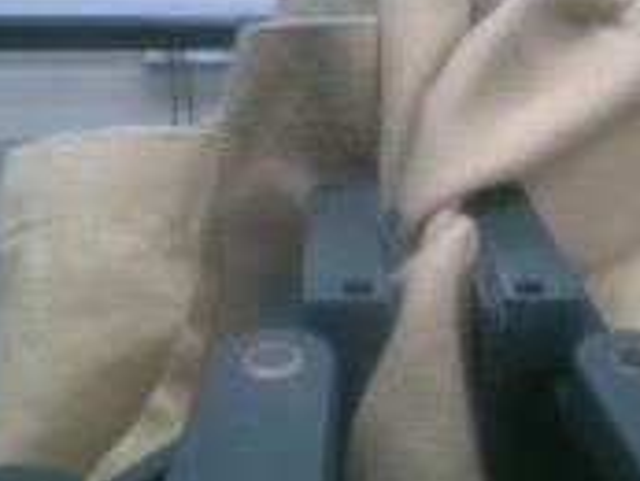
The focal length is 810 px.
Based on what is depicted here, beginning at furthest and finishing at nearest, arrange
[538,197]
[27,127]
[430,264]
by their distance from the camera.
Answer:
[27,127], [538,197], [430,264]

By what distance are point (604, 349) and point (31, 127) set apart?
1450 millimetres

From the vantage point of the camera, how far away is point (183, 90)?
145.9 cm

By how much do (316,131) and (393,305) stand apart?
0.045m

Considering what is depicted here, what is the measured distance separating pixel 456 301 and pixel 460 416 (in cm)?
1.2

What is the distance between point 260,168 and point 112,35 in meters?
1.006

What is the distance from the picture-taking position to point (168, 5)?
133.1cm

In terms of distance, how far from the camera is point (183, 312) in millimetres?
135

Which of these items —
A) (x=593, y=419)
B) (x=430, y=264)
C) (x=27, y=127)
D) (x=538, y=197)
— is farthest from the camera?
(x=27, y=127)

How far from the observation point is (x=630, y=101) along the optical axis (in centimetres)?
11.4

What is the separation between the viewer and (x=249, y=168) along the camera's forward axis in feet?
0.417

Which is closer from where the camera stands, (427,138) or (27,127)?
(427,138)

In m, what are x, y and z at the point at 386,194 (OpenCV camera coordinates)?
(0.009, -0.006, 0.104)

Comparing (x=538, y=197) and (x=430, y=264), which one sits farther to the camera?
(x=538, y=197)

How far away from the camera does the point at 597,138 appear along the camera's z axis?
11.6 cm

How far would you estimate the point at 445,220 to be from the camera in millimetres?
94

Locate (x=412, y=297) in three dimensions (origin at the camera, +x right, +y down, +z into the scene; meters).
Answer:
(0.010, 0.006, 0.086)

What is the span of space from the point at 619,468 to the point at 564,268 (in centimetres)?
2.4

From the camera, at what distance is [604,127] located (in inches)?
4.51

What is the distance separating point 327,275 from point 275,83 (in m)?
0.045

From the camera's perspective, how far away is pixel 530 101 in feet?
0.354

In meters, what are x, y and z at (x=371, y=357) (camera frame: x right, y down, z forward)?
(0.005, 0.012, 0.082)

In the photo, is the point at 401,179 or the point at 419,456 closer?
the point at 419,456
